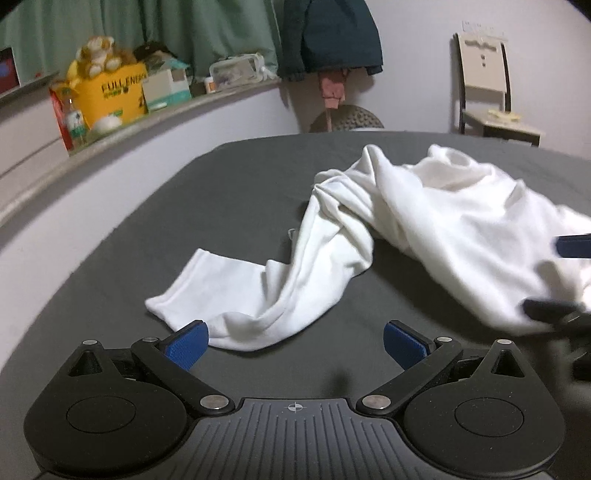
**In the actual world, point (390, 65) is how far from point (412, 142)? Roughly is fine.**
~1337 millimeters

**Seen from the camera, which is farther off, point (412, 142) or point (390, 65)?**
Point (390, 65)

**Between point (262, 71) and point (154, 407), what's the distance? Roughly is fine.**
~1440 millimeters

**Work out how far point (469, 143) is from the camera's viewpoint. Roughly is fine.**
~556 millimeters

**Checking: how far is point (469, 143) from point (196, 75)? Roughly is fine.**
~1367 millimeters

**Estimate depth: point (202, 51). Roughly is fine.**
~1128 millimeters

